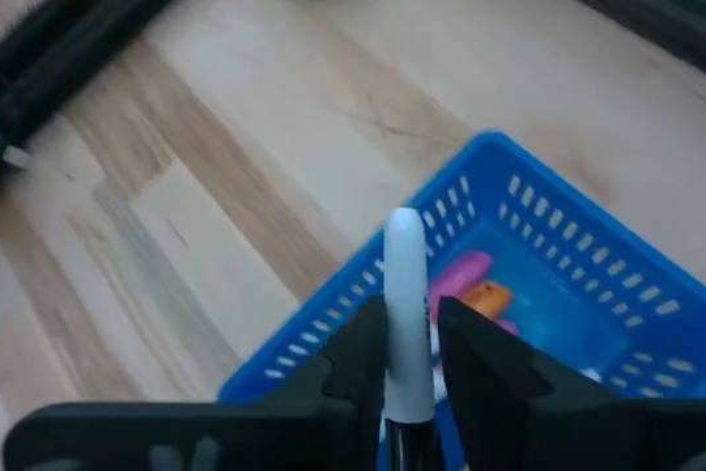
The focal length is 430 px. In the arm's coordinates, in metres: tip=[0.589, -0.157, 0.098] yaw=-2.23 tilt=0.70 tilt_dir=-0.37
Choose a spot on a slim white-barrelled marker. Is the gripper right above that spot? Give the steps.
Slim white-barrelled marker: at (405, 283)
Spot straight below the gripper: (410, 309)
Error right in the picture ~ 0.000 m
Error up in the picture ~ 0.005 m
Picture right, in the arm's axes = (cos(yaw), sin(yaw)) = (cos(-2.23), sin(-2.23)) = (-0.612, -0.790)
Picture up, in the arm's axes = (-sin(yaw), cos(yaw)) = (0.790, -0.612)
Move = error right * picture right + error up * picture up = 0.000 * (-0.612, -0.790) + 0.005 * (0.790, -0.612) = (0.004, -0.003) m
New position = tip + move = (0.589, -0.157) + (0.004, -0.003) = (0.593, -0.160) m
Distance to move = sqrt(0.004**2 + (-0.003)**2) = 0.005 m
Lined up (within 0.02 m)? 0.005 < 0.02, so yes
